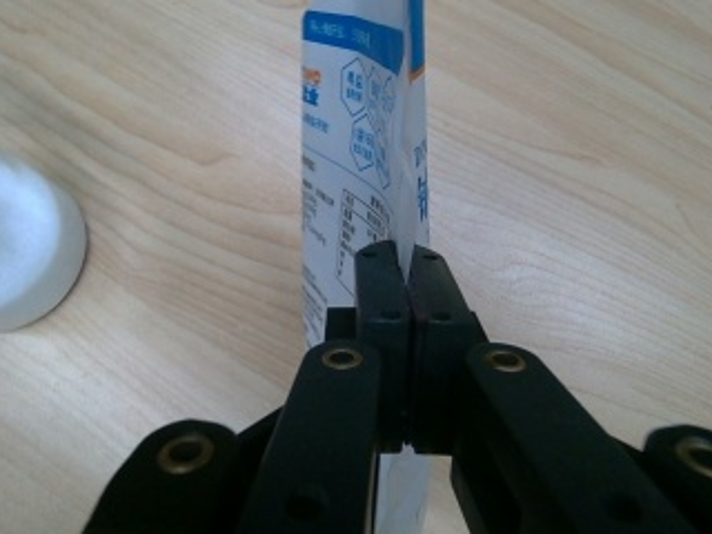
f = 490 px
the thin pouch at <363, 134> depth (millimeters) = 123
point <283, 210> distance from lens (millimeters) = 240
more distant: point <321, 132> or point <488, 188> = point <488, 188>
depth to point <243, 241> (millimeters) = 236
